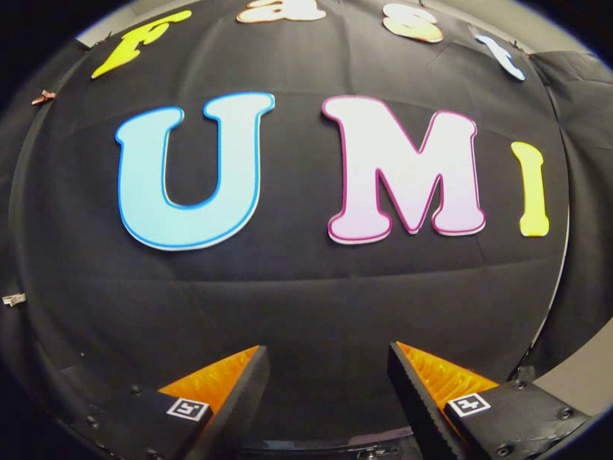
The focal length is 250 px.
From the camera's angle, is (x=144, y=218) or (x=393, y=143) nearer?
(x=144, y=218)

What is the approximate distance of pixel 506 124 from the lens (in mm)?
457

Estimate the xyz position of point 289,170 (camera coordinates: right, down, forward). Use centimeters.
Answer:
(-3.0, -11.4, 40.5)

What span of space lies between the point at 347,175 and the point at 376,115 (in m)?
0.161

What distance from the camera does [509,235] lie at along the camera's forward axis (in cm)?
46.2

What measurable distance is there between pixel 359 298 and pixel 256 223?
0.761ft

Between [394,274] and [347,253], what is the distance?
0.104 m

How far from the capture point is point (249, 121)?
0.396m

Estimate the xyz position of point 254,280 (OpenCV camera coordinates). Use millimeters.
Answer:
(-88, 94, 398)

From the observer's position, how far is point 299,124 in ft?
1.331

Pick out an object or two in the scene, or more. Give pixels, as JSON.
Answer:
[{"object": "pale grey panel", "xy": [602, 366]}]

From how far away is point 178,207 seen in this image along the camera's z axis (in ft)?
1.256

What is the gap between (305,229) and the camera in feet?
1.337

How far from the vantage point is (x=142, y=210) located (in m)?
0.376

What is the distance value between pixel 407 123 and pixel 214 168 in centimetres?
37.9

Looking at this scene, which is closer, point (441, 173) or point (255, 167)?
point (255, 167)

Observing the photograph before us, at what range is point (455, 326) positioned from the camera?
0.442 meters

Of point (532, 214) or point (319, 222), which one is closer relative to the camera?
point (319, 222)
